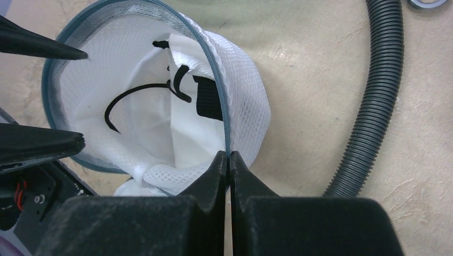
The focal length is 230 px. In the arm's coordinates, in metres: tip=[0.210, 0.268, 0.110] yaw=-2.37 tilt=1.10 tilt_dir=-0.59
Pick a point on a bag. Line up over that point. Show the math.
Bag: pixel (162, 98)
Spot straight below the gripper: (266, 160)
Error right in the image ~ -0.108 m
Error up in the image ~ 0.071 m
Image right, in the arm's axes = (cos(yaw), sin(yaw)) = (cos(-2.37), sin(-2.37)) = (-0.717, -0.697)
Image up, in the arm's axes = (-sin(yaw), cos(yaw)) = (0.697, -0.717)
Move = error right * image right + error up * image up = -0.108 * (-0.717, -0.697) + 0.071 * (0.697, -0.717) = (0.127, 0.024) m
Target = tip + move = (0.210, 0.268) + (0.127, 0.024) = (0.337, 0.292) m
Length of the move = sqrt(0.127**2 + 0.024**2) = 0.129 m
Lined up to begin with (within 0.02 m)? 0.129 >= 0.02, so no
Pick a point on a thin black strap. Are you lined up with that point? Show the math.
Thin black strap: pixel (151, 85)
Spot straight below the gripper: (266, 160)
Error right in the image ~ -0.106 m
Error up in the image ~ 0.078 m
Image right, in the arm's axes = (cos(yaw), sin(yaw)) = (cos(-2.37), sin(-2.37)) = (-0.717, -0.697)
Image up, in the arm's axes = (-sin(yaw), cos(yaw)) = (0.697, -0.717)
Move = error right * image right + error up * image up = -0.106 * (-0.717, -0.697) + 0.078 * (0.697, -0.717) = (0.130, 0.018) m
Target = tip + move = (0.210, 0.268) + (0.130, 0.018) = (0.340, 0.286) m
Length of the move = sqrt(0.130**2 + 0.018**2) = 0.131 m
Lined up (within 0.02 m)? 0.131 >= 0.02, so no
